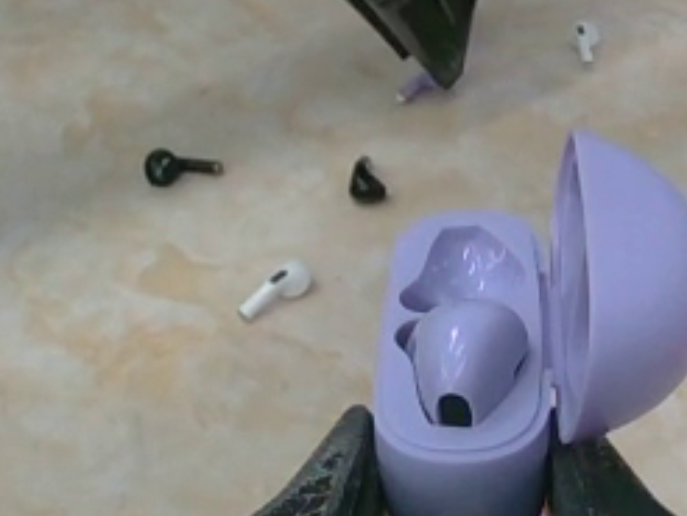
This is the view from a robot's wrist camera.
which one is shorter in length in real life, the lid or the lavender charging case at (512,347)? lid
Keeping the lavender charging case at (512,347) where it is, which way must the tiny white earbud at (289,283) be moved to reach it, right or left? right
left or right: which way does the lavender charging case at (512,347) go to reach the lid? right
Can you tell whether the lavender charging case at (512,347) is farther from the camera or closer to it than the tiny white earbud? closer
Relative to where the lid is, is the tiny white earbud farther from the lens or closer to it? farther
